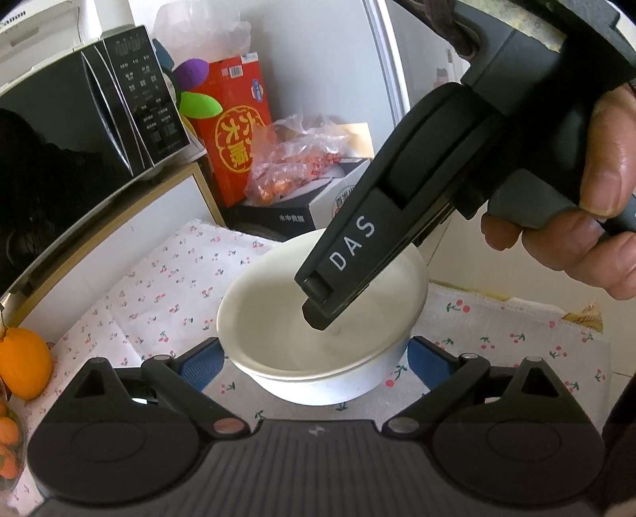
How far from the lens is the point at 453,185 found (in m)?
0.066

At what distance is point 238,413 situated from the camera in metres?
0.190

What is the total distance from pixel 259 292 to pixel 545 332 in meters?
0.202

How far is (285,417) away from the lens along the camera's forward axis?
0.181 metres

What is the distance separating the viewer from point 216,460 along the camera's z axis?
0.155 feet

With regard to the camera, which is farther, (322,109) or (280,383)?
(322,109)

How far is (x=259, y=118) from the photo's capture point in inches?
26.49

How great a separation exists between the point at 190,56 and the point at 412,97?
498 mm

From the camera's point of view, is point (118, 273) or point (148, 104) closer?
point (148, 104)

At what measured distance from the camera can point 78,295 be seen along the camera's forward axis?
1.183ft

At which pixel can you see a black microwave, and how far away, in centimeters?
(80,131), 28.5 centimeters

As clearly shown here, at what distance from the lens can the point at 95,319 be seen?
33.6 centimetres

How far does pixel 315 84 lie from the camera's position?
65.5cm

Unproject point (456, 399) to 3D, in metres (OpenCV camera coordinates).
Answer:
(0.038, 0.034, 0.068)

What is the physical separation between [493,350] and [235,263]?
0.913 feet

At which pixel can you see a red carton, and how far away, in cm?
[235,131], 63.4 cm

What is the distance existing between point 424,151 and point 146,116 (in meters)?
0.450

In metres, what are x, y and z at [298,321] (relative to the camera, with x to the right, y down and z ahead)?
(-0.010, 0.030, 0.177)

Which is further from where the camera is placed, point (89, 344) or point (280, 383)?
point (89, 344)
